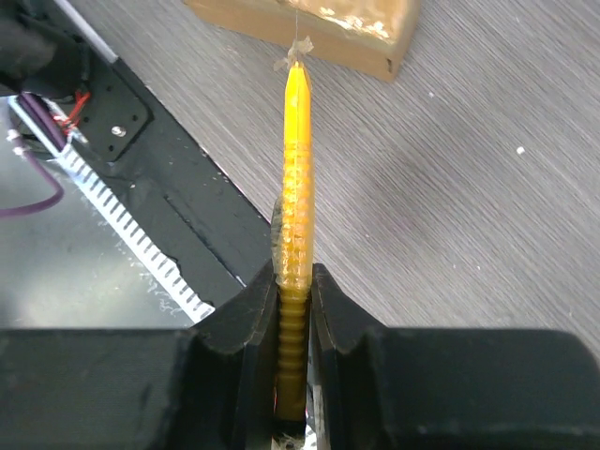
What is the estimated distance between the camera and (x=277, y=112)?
0.322 metres

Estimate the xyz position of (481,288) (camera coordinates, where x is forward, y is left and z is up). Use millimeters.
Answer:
(299, -147, -52)

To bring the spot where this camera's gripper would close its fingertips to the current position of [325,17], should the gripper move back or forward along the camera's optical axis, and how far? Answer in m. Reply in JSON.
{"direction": "forward", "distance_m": 0.060}

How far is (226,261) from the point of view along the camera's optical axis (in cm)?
35.1

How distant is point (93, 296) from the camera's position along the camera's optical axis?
39.3 centimetres

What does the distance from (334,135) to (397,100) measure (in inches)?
2.29

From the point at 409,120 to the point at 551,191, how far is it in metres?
0.121

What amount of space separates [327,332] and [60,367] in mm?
52

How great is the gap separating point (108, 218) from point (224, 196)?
13.3 centimetres

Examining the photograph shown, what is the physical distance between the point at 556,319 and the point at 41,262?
50.6 cm

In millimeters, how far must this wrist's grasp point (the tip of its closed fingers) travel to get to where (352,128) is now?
192

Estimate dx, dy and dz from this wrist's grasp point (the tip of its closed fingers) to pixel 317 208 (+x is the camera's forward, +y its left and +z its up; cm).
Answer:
(17.5, -1.7, 3.2)

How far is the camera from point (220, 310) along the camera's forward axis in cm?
9.0

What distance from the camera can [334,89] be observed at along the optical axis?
1.010ft

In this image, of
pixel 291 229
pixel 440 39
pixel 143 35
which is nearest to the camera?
pixel 291 229

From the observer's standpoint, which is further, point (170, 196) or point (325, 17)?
point (170, 196)

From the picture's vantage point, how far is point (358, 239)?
1.045ft

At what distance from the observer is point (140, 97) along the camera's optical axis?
350 millimetres

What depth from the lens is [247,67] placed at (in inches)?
12.74

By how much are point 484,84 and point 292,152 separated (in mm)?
242

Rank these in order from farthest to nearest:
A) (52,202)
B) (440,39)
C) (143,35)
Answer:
1. (52,202)
2. (143,35)
3. (440,39)

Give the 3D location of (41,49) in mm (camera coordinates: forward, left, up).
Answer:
(297, 213, 144)

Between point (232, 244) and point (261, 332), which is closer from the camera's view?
point (261, 332)

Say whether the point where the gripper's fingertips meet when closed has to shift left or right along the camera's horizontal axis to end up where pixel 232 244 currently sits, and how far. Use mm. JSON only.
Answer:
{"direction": "left", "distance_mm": 63}

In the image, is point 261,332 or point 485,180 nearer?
point 261,332

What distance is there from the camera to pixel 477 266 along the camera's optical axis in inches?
11.73

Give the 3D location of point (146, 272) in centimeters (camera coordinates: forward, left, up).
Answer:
(37.2, 15.8, -4.9)
